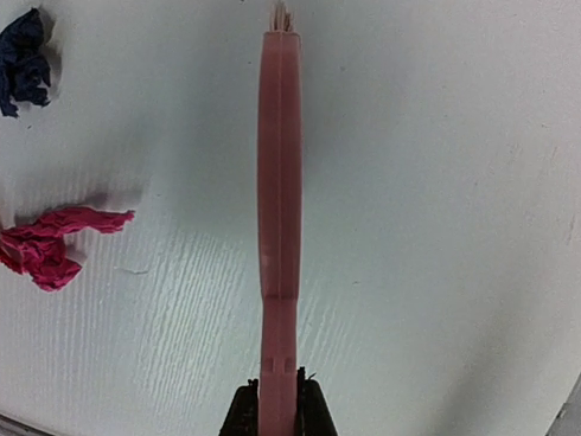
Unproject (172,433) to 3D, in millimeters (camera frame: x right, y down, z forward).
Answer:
(-78, 146, 242)

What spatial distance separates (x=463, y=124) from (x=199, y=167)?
0.16m

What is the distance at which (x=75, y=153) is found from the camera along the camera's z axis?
201 mm

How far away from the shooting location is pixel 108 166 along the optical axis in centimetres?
20.5

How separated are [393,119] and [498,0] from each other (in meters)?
0.12

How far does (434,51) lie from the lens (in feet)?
0.72

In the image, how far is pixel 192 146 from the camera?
210 millimetres

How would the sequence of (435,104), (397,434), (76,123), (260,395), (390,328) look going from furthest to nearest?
(397,434) > (390,328) > (435,104) > (76,123) > (260,395)

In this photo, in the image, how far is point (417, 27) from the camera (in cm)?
21.4

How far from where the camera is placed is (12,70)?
171mm

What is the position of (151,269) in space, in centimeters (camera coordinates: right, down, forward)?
(-7.8, 3.0, 21.9)

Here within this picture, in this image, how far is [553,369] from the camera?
0.28 metres

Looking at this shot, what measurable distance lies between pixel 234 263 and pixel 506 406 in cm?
25.5

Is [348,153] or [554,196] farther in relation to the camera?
[554,196]

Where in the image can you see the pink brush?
(279, 206)

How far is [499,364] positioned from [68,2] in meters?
0.38

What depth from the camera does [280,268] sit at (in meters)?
0.10

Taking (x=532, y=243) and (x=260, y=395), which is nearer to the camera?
(x=260, y=395)
